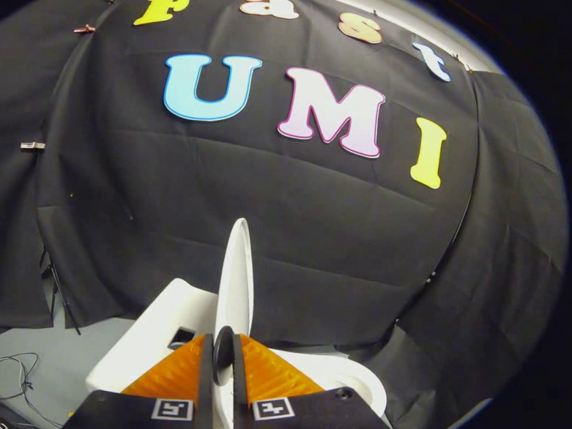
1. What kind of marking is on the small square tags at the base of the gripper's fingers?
The tags have a blocky black-and-white square pattern.
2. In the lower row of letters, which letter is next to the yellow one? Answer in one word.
M
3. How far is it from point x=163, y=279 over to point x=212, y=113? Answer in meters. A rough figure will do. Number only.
0.82
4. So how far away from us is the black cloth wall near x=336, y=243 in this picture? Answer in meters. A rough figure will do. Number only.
0.90
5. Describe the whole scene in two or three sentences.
A gripper with orange fingers is at the bottom of the view, with a thin white object seen edge-on between its fingers. Other white, smooth shapes are behind it, above a grey floor. A large black cloth hangs across the background with colorful letters on it, including a row that reads UMI.
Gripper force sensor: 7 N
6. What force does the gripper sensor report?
The gripper force sensor reports 7 N.
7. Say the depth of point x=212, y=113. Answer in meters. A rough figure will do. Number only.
0.72
